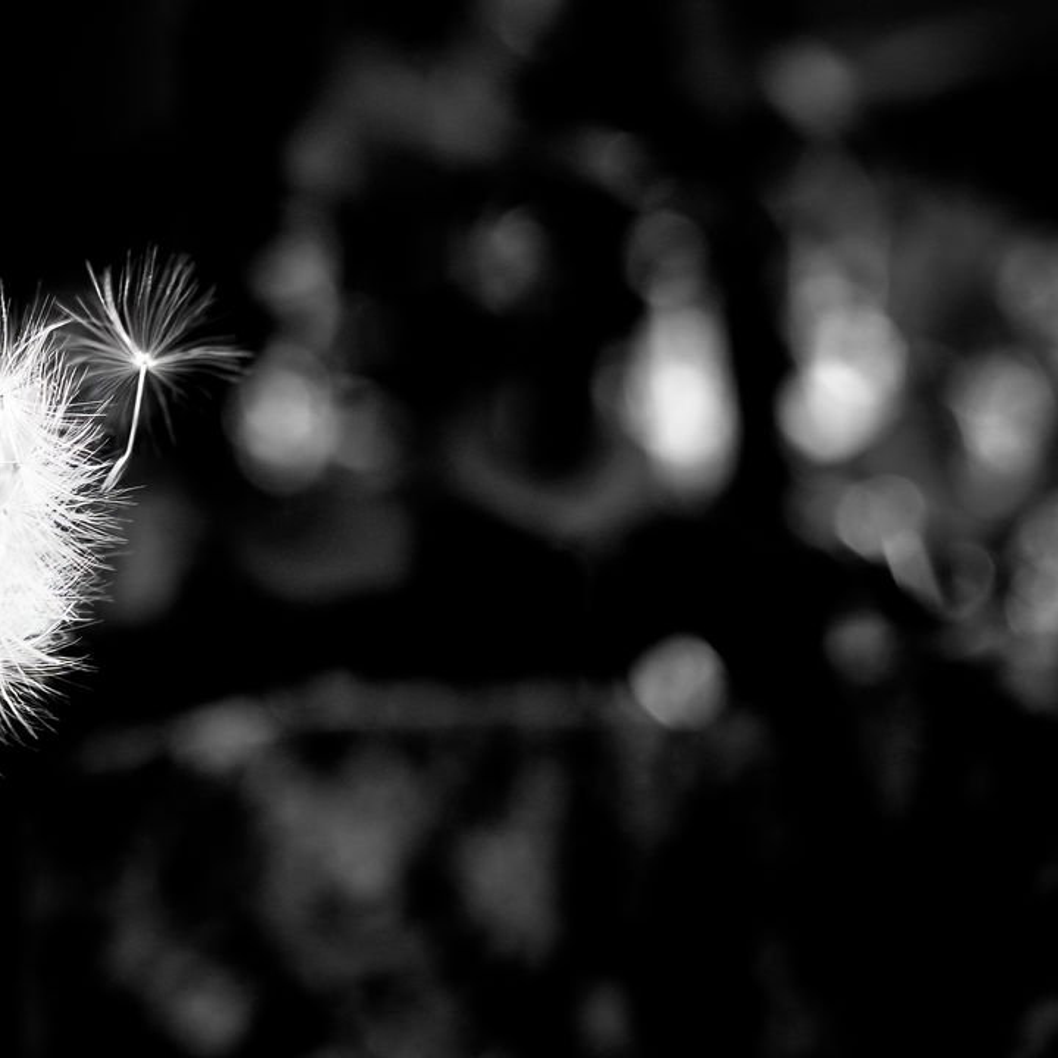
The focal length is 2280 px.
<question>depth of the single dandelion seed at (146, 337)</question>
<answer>13.2 centimeters</answer>
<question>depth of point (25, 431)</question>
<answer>12.2 centimeters</answer>
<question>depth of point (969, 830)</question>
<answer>17.8 centimeters</answer>
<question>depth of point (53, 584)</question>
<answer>11.7 centimeters</answer>
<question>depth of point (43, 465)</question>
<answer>12.1 centimeters</answer>
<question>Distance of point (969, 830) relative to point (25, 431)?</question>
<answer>9.2 centimeters</answer>
